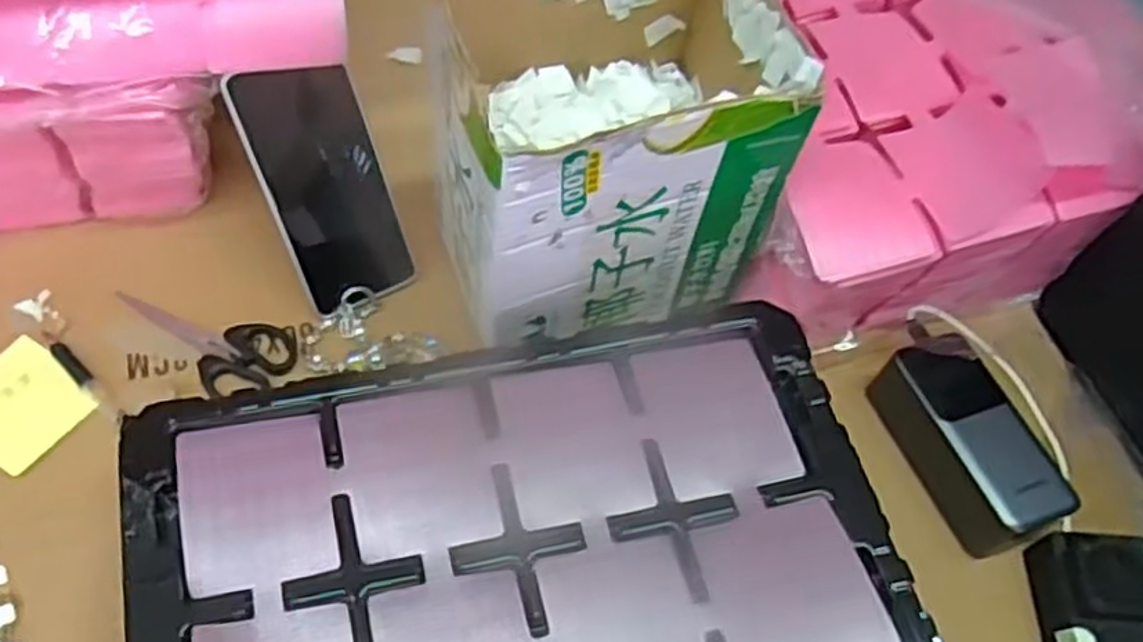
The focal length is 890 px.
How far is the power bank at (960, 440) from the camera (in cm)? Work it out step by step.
Opposite edges: (908, 346), (1033, 539)
Physical size ≈ 14.5 cm
Size in the image = √((1033 − 908)² + (539 − 346)²) = 230 px
Depth = focal length × physical size / size in the image = 890 × 14.5 / 230 = 56.1 cm
